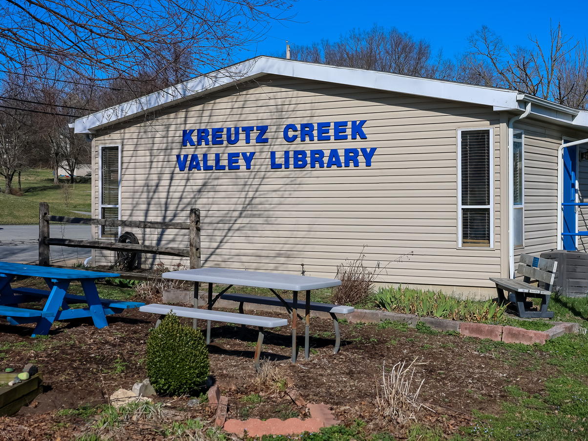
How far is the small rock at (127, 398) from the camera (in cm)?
456.2
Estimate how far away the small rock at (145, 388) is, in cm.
465.6
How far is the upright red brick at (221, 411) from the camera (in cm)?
423.8
